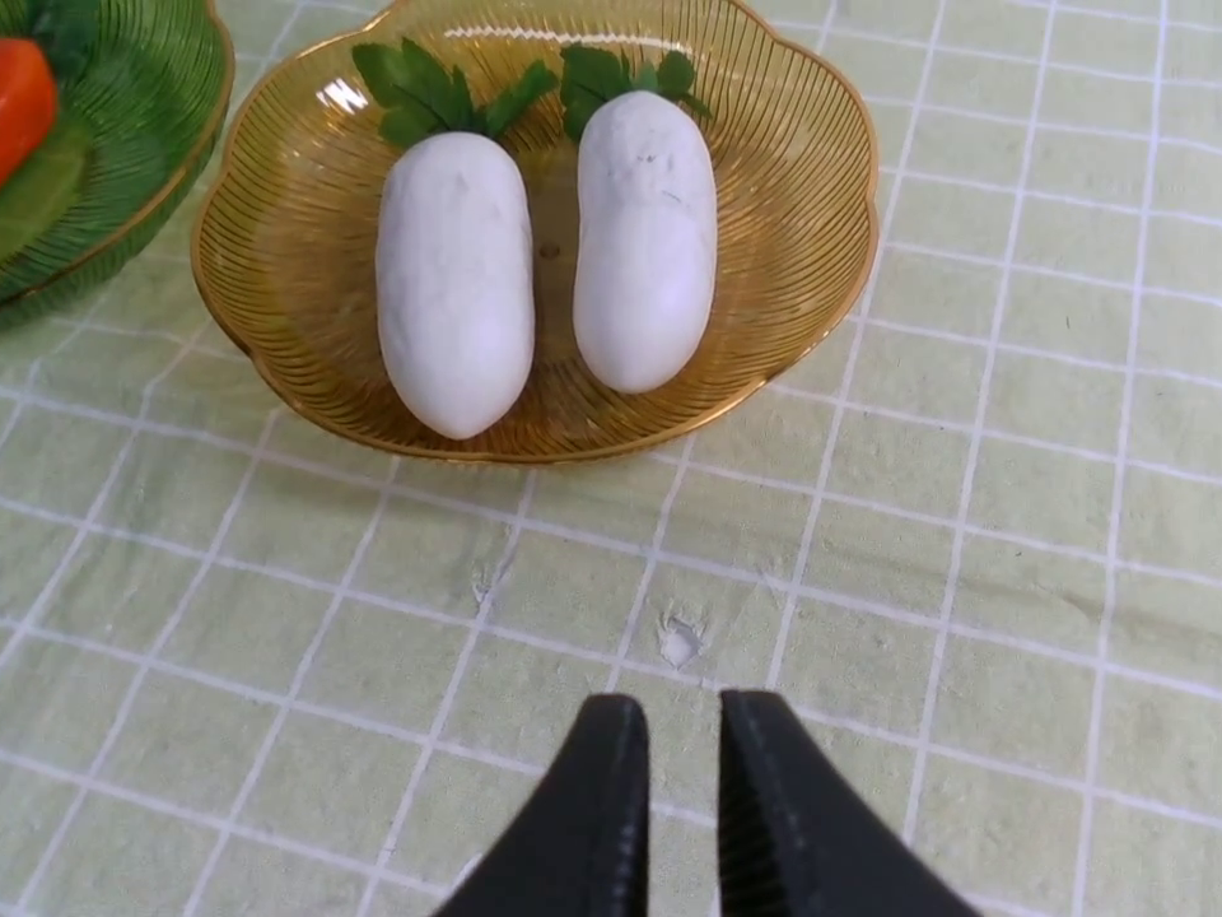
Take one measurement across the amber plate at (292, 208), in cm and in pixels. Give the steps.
Physical size ~ 24.4 cm
Edge pixels: (195, 232), (876, 232)
Size in the image = 876 - 195 = 681 px
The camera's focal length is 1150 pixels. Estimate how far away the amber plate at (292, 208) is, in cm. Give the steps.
Distance = focal length * physical size / size in the image = 1150 * 24.4 / 681 = 41.2 cm
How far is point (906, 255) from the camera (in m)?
0.447
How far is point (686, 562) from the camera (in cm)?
38.0
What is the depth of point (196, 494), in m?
0.399
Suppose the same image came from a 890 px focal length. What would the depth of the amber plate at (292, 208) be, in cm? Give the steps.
Distance = focal length * physical size / size in the image = 890 * 24.4 / 681 = 31.9 cm
